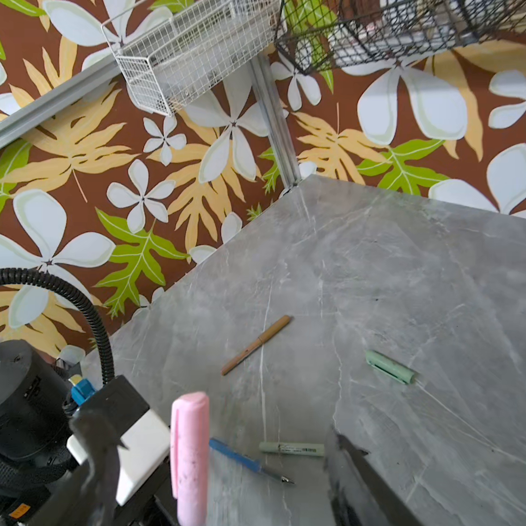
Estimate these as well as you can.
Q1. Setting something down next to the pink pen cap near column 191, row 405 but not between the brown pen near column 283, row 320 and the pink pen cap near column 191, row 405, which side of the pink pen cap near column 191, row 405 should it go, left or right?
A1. left

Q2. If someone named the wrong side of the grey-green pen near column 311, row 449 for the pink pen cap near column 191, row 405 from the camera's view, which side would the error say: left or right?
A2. right

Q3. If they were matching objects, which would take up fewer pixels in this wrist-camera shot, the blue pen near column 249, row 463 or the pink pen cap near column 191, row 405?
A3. the blue pen

